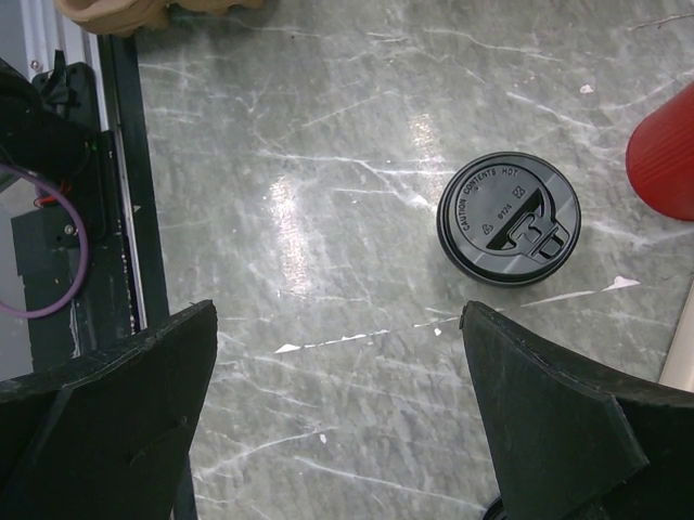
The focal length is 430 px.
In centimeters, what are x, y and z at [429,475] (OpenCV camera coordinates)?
(6.5, 19.0, 37.1)

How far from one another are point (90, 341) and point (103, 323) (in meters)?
0.02

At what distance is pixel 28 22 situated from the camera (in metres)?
0.49

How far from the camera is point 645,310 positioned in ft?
1.17

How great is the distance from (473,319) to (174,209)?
1.248 ft

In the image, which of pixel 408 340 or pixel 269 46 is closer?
pixel 408 340

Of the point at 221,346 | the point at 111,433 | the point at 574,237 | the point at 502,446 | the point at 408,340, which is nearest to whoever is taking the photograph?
the point at 111,433

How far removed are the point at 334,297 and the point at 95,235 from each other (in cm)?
26.0

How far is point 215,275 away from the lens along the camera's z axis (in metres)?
0.42

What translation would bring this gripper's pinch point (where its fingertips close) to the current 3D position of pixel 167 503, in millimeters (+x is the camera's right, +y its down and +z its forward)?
(-43, 45, -40)

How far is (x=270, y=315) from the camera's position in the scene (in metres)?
0.41

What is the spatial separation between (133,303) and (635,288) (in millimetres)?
472

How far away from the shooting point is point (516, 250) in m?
0.27

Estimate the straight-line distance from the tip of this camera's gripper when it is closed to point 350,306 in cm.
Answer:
25.0

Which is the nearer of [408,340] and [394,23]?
[408,340]

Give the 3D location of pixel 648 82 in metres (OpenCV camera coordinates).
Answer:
(0.263, -0.156, 0.377)

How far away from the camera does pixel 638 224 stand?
1.200 feet

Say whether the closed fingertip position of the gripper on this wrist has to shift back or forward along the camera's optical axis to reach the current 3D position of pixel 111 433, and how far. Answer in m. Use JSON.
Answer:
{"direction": "back", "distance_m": 0.064}

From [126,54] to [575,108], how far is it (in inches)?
18.50

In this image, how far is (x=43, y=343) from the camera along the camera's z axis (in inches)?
17.24

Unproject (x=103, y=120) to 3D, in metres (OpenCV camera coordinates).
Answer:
(-0.274, -0.149, 0.460)

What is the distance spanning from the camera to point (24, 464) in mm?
64

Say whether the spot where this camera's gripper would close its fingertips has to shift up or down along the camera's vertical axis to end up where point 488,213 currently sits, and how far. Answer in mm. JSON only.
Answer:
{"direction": "up", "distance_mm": 46}

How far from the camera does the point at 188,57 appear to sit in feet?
1.49

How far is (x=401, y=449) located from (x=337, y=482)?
2.60 inches

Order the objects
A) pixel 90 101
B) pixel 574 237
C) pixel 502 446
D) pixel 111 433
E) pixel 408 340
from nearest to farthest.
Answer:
pixel 111 433 → pixel 502 446 → pixel 574 237 → pixel 408 340 → pixel 90 101

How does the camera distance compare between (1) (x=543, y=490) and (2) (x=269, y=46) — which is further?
(2) (x=269, y=46)
